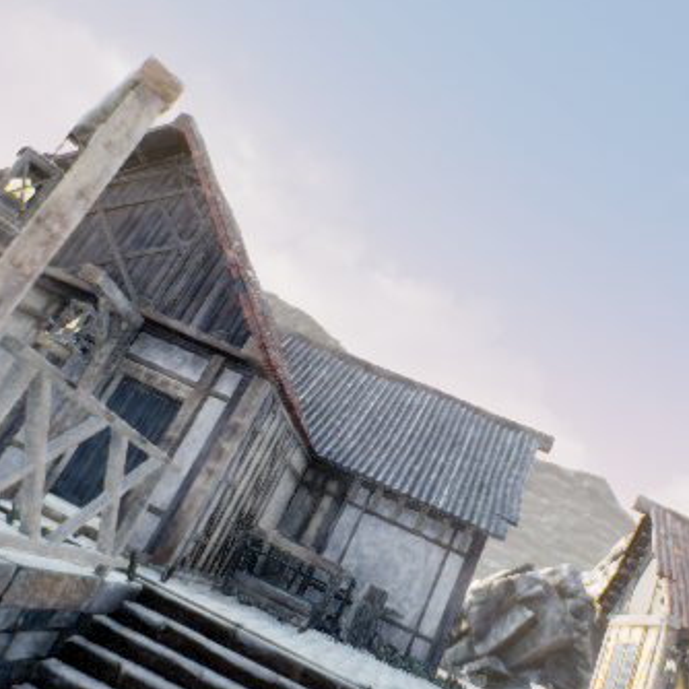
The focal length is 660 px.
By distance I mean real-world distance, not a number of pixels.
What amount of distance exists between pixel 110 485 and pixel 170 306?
193 inches

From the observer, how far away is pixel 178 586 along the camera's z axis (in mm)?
8280

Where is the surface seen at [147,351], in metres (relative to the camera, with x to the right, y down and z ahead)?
(-2.87, 0.12, 10.13)

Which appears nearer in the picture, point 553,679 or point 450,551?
point 450,551

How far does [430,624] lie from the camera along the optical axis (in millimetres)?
13220

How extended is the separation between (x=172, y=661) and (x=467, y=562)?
344 inches

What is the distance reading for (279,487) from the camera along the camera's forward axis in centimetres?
1298

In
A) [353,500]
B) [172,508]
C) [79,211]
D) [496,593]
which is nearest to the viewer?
[79,211]

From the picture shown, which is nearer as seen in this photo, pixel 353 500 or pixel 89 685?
pixel 89 685

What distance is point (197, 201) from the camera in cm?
1079

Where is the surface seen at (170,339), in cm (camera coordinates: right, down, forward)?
(-254, -6, 1013)

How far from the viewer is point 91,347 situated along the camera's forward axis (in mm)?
10218

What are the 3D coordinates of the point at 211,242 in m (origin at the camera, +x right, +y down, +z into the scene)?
(-2.00, -1.56, 10.43)

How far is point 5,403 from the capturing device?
3.89 m

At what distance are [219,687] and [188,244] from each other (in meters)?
6.54

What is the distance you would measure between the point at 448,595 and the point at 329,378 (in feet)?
18.9

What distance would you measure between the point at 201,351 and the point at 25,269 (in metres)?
6.34

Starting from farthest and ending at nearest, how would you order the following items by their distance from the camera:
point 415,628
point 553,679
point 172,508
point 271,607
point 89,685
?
point 553,679 > point 415,628 > point 271,607 > point 172,508 > point 89,685

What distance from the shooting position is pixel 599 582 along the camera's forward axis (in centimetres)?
2240

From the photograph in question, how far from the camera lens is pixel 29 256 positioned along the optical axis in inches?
146

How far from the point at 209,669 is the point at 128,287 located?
5.87 metres

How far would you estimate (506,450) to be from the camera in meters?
15.3

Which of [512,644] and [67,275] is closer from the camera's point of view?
[67,275]
